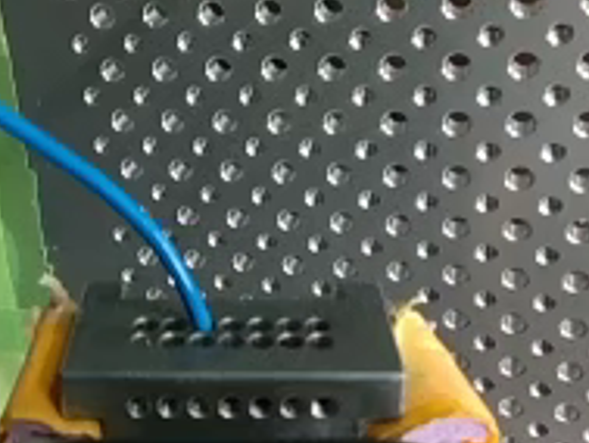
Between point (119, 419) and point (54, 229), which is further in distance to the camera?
point (54, 229)

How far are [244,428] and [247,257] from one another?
252 millimetres

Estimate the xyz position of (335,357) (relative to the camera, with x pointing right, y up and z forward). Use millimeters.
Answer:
(5, -17, 117)

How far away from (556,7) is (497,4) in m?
0.017

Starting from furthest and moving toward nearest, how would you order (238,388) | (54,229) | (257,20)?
(54,229) → (257,20) → (238,388)

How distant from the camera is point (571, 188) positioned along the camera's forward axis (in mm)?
321

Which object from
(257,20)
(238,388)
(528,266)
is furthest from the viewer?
(528,266)

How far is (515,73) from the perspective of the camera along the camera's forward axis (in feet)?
1.004

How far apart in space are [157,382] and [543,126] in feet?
0.745

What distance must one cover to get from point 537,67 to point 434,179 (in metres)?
0.051

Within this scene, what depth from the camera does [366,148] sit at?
1.090 ft

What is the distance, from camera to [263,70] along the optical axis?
12.65 inches

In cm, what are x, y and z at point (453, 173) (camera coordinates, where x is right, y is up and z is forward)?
(5.5, 1.7, 33.1)

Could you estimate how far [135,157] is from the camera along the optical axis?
350 millimetres

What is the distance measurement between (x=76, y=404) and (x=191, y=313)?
19 millimetres

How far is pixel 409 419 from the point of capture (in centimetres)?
11.7

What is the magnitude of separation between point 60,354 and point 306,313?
33 millimetres

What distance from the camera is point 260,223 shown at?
354 mm

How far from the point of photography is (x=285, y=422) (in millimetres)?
115

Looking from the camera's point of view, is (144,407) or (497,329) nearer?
(144,407)

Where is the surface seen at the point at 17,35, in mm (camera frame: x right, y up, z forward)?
(-101, 68, 335)

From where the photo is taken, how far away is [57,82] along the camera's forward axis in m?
0.341

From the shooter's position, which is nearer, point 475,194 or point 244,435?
point 244,435
